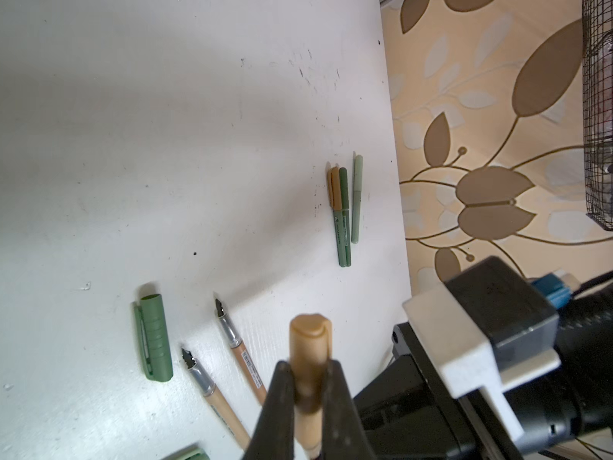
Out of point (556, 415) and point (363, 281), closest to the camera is point (556, 415).
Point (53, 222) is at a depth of 14.8 centimetres.
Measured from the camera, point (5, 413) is 13.2 centimetres away.
